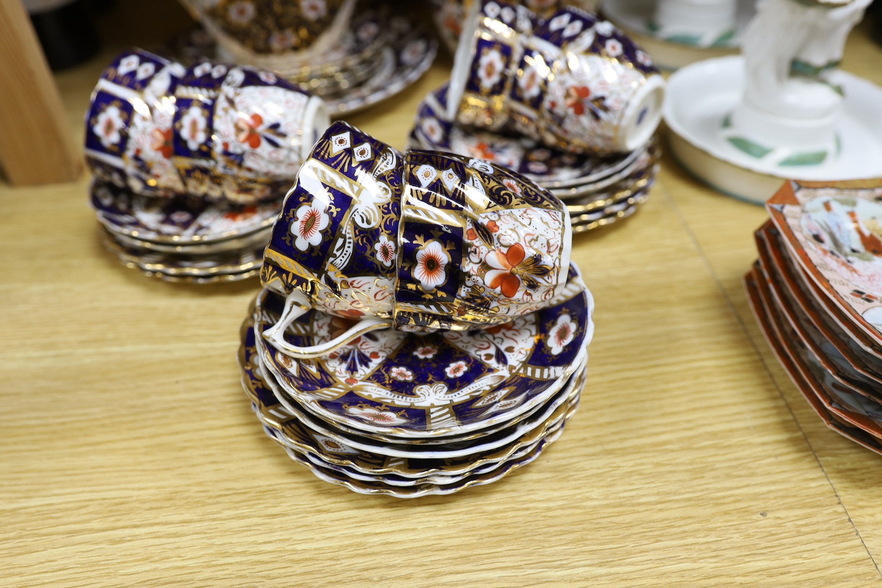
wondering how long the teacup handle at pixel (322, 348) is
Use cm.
about 5.2 centimeters

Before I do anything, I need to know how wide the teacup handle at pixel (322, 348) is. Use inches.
about 1.0 inches

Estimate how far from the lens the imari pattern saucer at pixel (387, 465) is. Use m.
about 0.396 meters

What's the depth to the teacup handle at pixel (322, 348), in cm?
about 40.1 centimeters

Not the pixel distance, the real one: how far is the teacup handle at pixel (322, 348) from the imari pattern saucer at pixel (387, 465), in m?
about 0.054 meters

